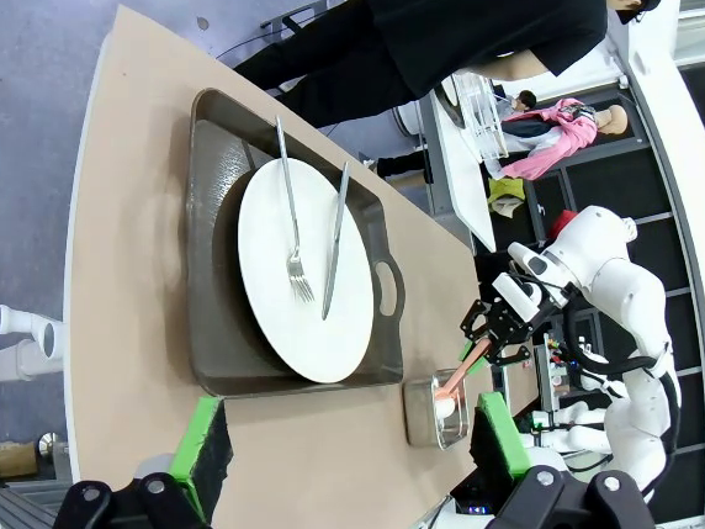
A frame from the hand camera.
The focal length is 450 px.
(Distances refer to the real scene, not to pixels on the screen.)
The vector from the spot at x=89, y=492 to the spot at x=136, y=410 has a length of 0.23 m.
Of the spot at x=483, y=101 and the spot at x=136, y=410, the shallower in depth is the spot at x=136, y=410.
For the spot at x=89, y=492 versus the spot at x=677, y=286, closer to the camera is the spot at x=89, y=492.
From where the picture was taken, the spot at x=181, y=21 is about 1.47 m away.
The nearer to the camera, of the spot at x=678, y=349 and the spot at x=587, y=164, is the spot at x=678, y=349.
